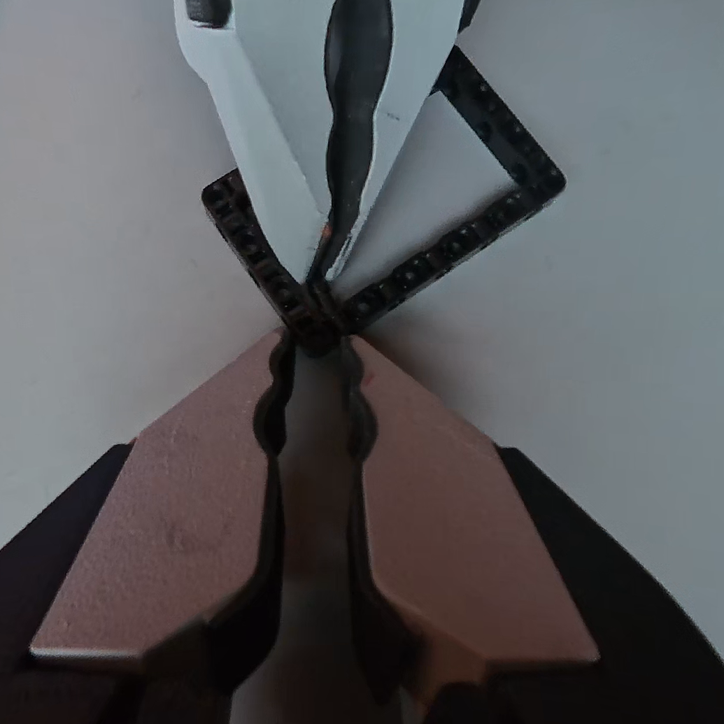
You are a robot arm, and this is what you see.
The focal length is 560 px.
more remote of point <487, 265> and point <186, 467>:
point <487, 265>
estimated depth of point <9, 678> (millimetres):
57
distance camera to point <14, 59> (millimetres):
164
